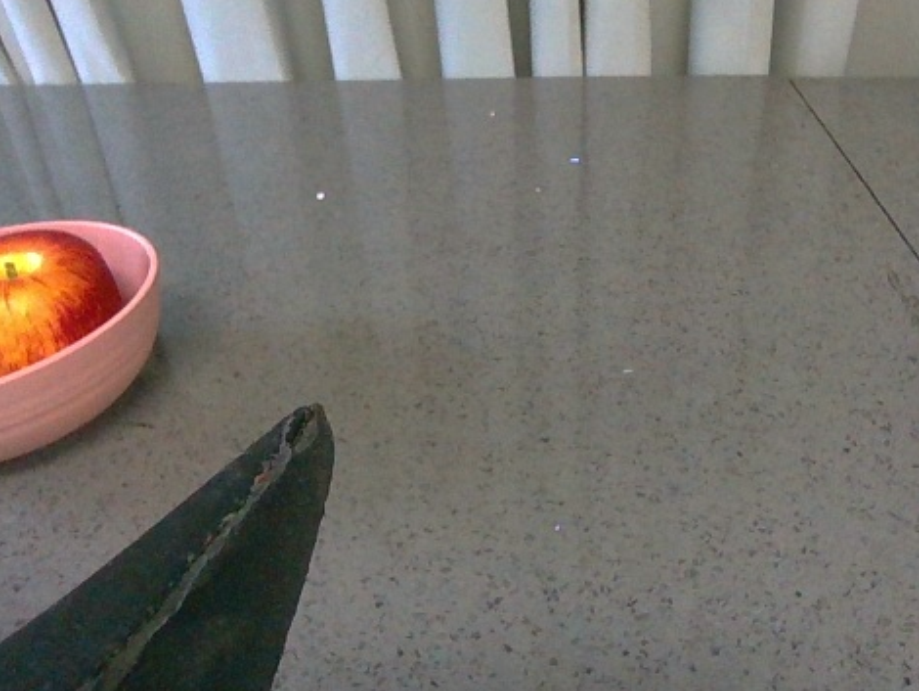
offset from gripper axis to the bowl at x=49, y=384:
left 0.20m, down 0.12m
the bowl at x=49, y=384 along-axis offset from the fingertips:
0.15m
